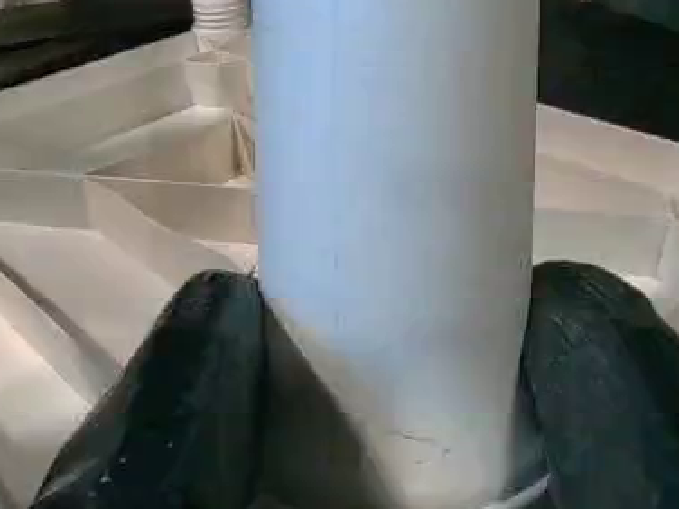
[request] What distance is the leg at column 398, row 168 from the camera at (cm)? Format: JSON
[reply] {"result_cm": 8.6}
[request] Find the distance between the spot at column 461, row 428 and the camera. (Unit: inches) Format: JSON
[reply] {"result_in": 3.7}
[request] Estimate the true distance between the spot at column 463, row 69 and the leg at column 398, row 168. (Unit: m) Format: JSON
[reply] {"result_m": 0.014}
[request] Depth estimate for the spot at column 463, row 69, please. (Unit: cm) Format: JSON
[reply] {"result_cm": 8.5}
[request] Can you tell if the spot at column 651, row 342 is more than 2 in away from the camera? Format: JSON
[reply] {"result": true}
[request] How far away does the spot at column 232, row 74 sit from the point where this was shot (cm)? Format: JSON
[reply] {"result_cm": 46.6}
